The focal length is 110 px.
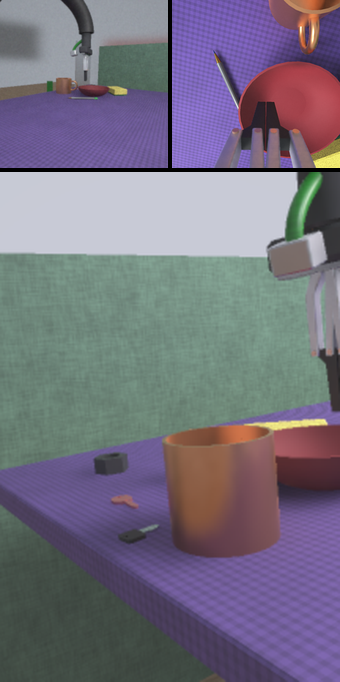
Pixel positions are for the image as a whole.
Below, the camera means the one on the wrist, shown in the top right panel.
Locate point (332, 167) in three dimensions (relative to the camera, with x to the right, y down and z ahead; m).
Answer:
(0.143, 0.156, 0.201)

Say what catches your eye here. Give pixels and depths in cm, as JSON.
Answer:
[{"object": "pen", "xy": [227, 80], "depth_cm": 20.3}, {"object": "bowl", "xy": [299, 102], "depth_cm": 20.4}]

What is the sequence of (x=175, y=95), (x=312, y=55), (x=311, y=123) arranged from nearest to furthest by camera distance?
(x=312, y=55) < (x=311, y=123) < (x=175, y=95)

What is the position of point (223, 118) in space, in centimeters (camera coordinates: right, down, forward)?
(-6.6, 7.0, 23.7)

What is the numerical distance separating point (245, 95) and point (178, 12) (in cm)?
16.7

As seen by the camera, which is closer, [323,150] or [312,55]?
[312,55]

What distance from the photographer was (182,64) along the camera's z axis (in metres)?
0.21

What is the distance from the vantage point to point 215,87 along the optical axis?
0.22 meters

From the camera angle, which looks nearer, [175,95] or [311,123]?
[311,123]

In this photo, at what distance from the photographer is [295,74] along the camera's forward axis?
18.2 cm

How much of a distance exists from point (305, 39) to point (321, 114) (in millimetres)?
133

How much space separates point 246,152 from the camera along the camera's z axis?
256 millimetres

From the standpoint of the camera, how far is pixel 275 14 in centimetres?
15.5

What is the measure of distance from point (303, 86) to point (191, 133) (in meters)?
0.25

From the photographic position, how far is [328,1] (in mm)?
147

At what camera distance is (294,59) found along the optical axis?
0.616 feet

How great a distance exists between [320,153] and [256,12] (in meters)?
0.27

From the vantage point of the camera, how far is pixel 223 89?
0.22 meters
